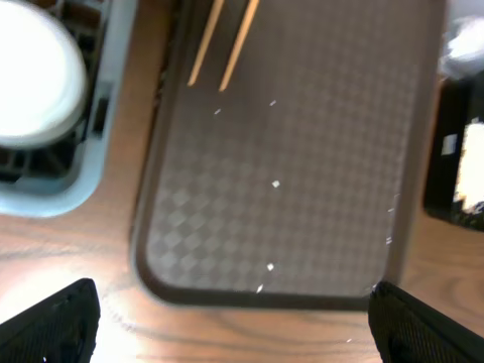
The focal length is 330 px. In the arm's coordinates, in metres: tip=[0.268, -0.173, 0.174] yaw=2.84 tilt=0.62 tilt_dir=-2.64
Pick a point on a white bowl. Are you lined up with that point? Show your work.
White bowl: pixel (1, 70)
Where the gripper would land if lowered vertically: (131, 219)
Offset right in the image ≈ -0.068 m
Offset up in the image ≈ 0.077 m
Image right, in the arm's axes = (cos(yaw), sin(yaw)) = (cos(2.84), sin(2.84)) = (-0.955, 0.297)
Image up, in the arm's axes = (-sin(yaw), cos(yaw)) = (-0.297, -0.955)
Move = offset right · image right + offset up · image up = -0.068 · (-0.955, 0.297) + 0.077 · (-0.297, -0.955) = (0.042, -0.094) m
Target = tip + move = (0.268, -0.173) + (0.042, -0.094) = (0.310, -0.267) m
Distance to move = √(0.042² + (-0.094)²) = 0.103 m
Lined up (within 0.02 m)? 0.103 ≥ 0.02, so no
